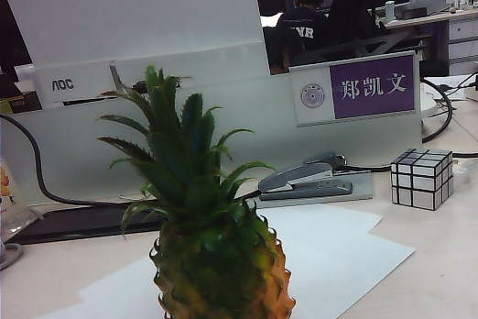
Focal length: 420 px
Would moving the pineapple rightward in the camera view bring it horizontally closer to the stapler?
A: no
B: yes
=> B: yes
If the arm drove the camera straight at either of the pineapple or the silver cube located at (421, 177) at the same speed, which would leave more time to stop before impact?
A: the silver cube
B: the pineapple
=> A: the silver cube
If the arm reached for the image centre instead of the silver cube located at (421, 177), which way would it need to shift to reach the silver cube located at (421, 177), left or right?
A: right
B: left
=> A: right
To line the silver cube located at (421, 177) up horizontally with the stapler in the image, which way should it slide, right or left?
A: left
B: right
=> A: left
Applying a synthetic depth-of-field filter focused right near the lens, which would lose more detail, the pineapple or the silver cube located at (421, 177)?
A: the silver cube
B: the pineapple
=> A: the silver cube
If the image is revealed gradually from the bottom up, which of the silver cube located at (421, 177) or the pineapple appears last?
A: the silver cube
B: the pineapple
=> A: the silver cube
